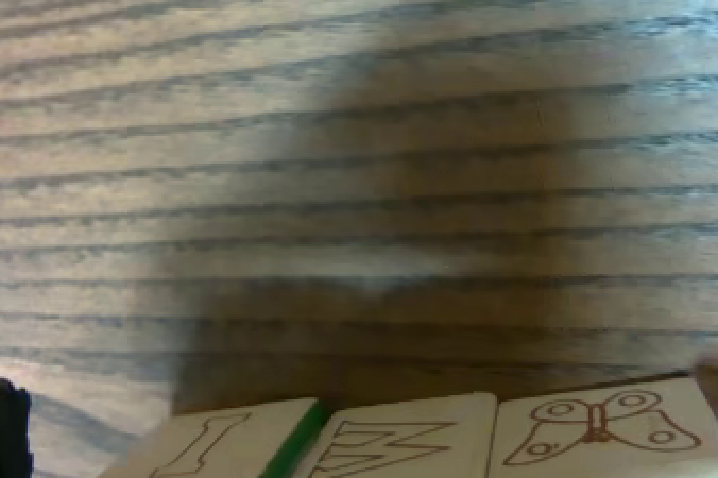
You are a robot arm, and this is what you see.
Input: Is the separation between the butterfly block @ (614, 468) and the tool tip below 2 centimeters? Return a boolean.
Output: False
